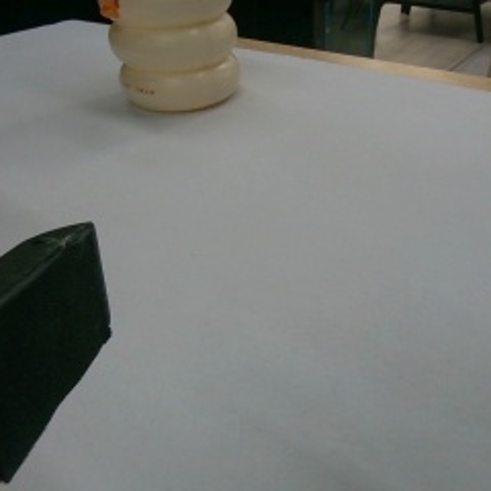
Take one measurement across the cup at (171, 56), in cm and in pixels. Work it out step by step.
True span ≈ 9.2 cm
Opposite edges: (117, 56), (234, 56)
Apparent span = 234 - 117 = 117 px
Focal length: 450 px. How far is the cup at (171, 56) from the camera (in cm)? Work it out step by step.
Distance = focal length * true span / apparent span = 450 * 9.2 / 117 = 35.4 cm
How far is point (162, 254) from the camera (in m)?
0.225
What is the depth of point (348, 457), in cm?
14.2
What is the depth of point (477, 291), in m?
0.199
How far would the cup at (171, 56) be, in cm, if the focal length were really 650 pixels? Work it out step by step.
Distance = focal length * true span / apparent span = 650 * 9.2 / 117 = 51.1 cm
